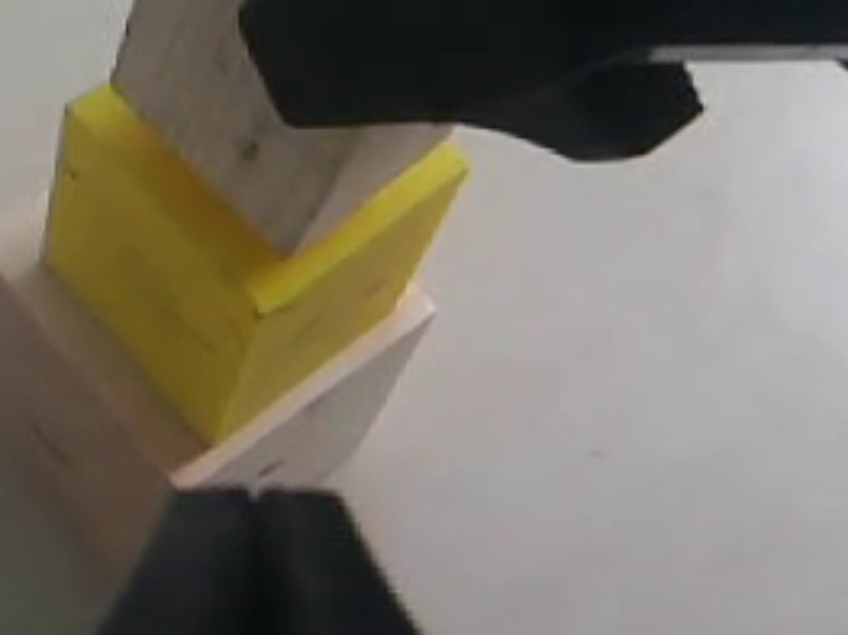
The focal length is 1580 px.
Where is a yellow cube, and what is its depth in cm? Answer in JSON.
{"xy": [227, 320], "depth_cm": 30.9}
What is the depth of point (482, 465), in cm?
44.3
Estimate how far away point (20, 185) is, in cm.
46.9
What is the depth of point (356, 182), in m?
0.279
